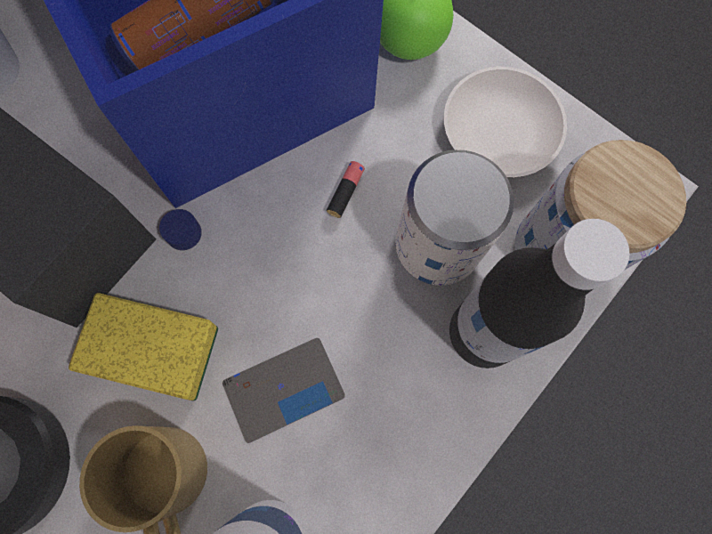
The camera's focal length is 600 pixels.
- Less than 30 inches between the lens and the battery located at column 345, row 190? Answer yes or no.
- Yes.
- Pick the farther one: the jar located at column 612, row 196 or the point at column 202, row 455.
- The point at column 202, row 455.
- How far from the battery located at column 345, row 190 is the can located at column 452, row 215?
- Roughly 5.3 inches.
- Please tell me the depth of the can located at column 452, row 215 as seen from the camera.
- Roughly 16.1 inches.
- How far off is the cap located at column 180, row 230 from whoever took this picture?
- Roughly 19.7 inches.
- How much distance separates the camera from the point at column 335, row 195?
- Roughly 20.4 inches.
